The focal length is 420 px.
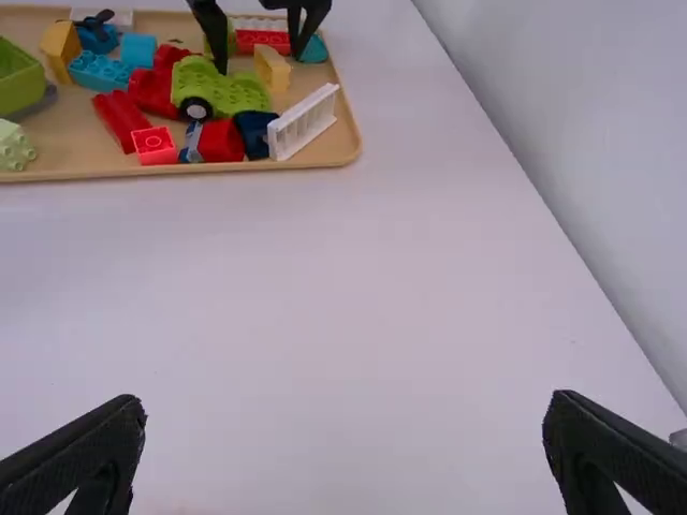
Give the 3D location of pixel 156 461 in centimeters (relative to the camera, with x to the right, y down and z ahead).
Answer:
(-11.7, 12.4, 25.9)

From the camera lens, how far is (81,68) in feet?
1.364

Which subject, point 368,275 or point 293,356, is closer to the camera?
point 293,356

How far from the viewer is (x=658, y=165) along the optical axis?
0.355m

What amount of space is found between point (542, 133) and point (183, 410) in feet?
1.488

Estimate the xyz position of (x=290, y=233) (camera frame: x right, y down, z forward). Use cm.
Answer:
(-4.8, -2.6, 37.2)

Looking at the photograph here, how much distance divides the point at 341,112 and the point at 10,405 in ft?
1.276

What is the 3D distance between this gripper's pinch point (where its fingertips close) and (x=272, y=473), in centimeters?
20.4

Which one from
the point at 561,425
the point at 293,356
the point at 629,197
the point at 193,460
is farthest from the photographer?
the point at 629,197

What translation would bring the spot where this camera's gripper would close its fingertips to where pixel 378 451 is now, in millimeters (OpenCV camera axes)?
(22, 93, 189)

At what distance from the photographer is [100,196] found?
0.360 metres

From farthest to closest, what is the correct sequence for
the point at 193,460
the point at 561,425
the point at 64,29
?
the point at 64,29 → the point at 193,460 → the point at 561,425

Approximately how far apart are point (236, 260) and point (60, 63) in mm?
279

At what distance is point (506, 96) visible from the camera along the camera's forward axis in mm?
519

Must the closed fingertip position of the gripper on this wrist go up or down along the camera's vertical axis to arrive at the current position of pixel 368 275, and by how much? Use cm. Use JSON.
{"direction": "up", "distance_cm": 2.4}

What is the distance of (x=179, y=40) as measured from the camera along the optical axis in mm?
496

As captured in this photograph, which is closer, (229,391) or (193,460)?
(193,460)

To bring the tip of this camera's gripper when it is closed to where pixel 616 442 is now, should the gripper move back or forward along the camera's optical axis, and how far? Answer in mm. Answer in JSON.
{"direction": "back", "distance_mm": 24}

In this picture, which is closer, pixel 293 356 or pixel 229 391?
pixel 229 391

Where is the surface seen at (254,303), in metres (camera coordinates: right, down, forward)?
(-0.070, 0.032, 0.329)

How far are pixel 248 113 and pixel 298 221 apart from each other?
12.0 centimetres

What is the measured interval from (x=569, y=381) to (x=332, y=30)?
20.27 inches

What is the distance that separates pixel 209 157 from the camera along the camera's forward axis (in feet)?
1.262

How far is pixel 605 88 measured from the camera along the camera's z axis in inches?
15.44

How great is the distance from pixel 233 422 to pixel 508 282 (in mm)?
260

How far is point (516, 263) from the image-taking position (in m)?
0.396

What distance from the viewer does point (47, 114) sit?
0.399 meters
